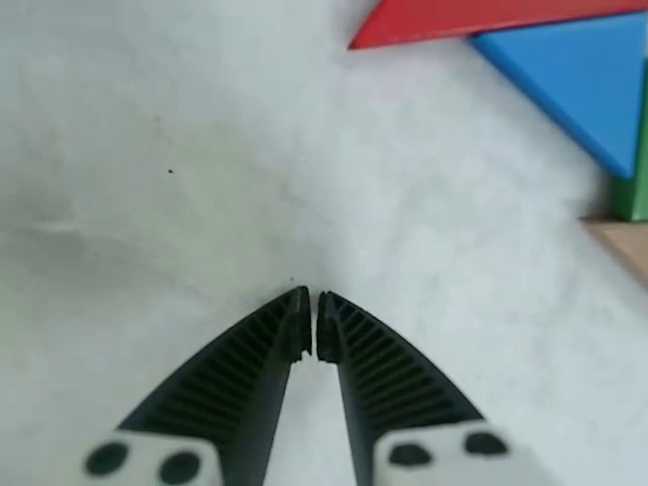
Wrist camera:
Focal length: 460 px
Say how far point 217,226 is from point 291,276.
A. 0.02 meters
B. 0.11 meters
C. 0.23 meters
D. 0.05 meters
A. 0.02 meters
Tell me if point 291,276 is nearer to the camera than 0.049 meters.
A. Yes
B. No
B. No
what depth is point 23,30 at
A. 0.03 meters
B. 0.05 meters
C. 0.16 meters
D. 0.09 meters
D. 0.09 meters
How far is point 217,226 from where the picture was taken?
A. 0.44 meters
B. 0.90 meters
C. 0.10 meters
D. 0.21 meters
C. 0.10 meters
